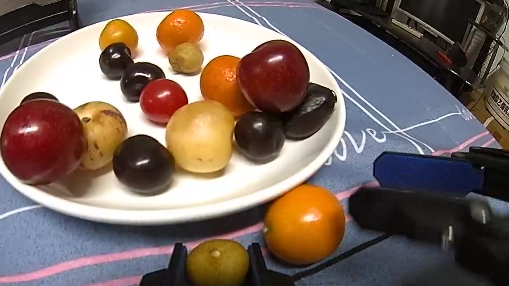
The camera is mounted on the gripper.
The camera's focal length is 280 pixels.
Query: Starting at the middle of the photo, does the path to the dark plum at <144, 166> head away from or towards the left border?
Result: Towards
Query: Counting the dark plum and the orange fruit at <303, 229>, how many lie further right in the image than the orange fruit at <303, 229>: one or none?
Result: None
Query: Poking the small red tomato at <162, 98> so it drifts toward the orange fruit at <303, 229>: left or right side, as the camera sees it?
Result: Left
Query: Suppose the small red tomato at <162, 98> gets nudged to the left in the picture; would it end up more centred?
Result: No
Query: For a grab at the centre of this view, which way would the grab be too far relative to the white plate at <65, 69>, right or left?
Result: Right
